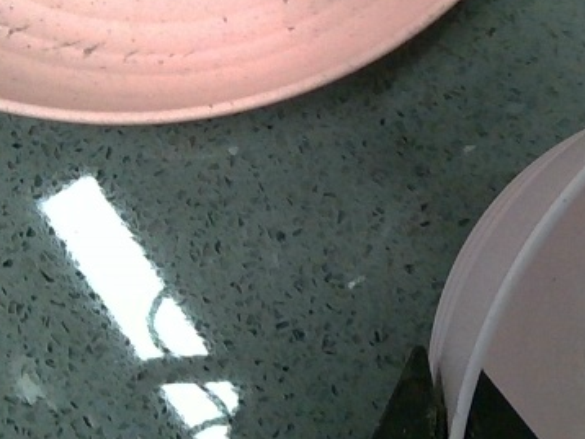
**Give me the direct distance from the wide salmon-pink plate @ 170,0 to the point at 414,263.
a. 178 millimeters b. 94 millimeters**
b

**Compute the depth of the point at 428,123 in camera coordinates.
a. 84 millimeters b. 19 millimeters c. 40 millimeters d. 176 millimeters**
d

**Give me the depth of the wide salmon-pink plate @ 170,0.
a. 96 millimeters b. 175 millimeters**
b

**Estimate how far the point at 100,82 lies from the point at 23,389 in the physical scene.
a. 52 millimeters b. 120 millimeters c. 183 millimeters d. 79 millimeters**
d

